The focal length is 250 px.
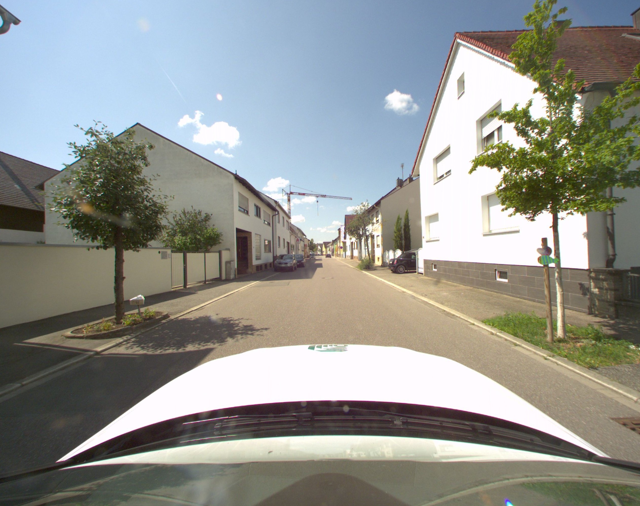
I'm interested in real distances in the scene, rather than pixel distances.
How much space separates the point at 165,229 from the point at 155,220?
292 mm

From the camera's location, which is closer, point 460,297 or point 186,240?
point 460,297

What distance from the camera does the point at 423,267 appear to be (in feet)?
48.7

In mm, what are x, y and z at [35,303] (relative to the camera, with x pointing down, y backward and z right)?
(1163, -5848, -6626)

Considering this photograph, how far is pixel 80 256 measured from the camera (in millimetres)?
6826

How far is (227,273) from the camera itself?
15357mm

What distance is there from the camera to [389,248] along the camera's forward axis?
25.5 meters

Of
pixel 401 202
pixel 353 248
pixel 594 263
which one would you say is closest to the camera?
pixel 594 263

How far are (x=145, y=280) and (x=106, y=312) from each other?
8.53 ft

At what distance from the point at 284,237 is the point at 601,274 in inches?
1231

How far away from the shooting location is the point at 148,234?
19.9 feet

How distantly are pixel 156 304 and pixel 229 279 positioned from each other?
23.5 ft

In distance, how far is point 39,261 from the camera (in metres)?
5.93

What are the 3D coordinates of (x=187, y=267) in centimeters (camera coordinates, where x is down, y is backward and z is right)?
(67, -1178, -626)

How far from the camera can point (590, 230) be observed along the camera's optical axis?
520 cm

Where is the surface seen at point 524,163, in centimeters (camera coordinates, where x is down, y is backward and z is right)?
(-143, -392, 334)

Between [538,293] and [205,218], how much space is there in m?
16.3

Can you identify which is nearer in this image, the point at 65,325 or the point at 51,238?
the point at 65,325

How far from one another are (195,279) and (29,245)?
22.2ft

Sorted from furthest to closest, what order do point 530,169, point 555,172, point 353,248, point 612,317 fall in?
point 353,248 > point 612,317 > point 530,169 > point 555,172

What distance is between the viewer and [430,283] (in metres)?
10.9

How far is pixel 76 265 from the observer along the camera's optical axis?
22.1ft

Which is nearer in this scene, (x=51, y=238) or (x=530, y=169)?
(x=530, y=169)
